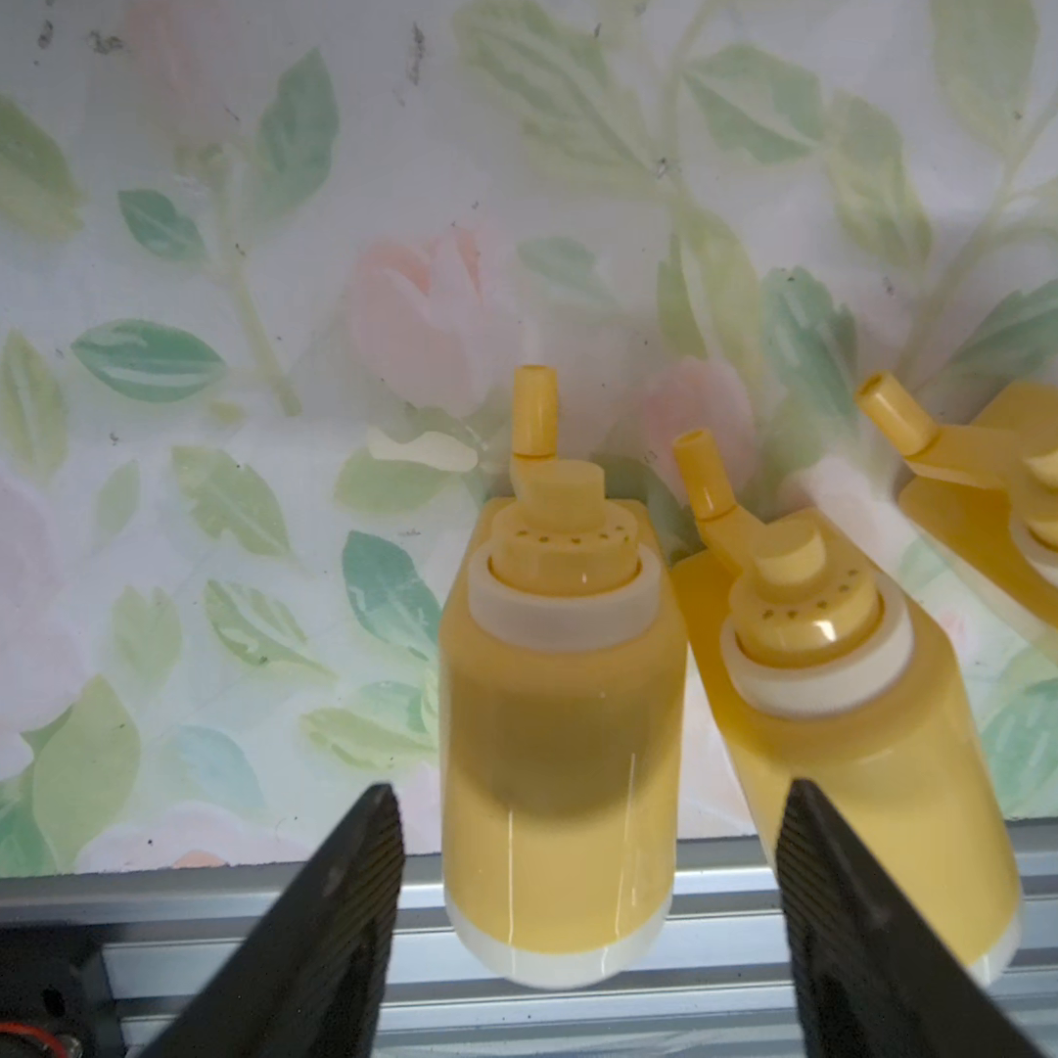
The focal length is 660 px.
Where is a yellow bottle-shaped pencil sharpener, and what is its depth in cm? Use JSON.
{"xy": [823, 660], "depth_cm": 11.5}
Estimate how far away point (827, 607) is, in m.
0.115
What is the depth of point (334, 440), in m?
0.181
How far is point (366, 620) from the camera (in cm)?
19.3
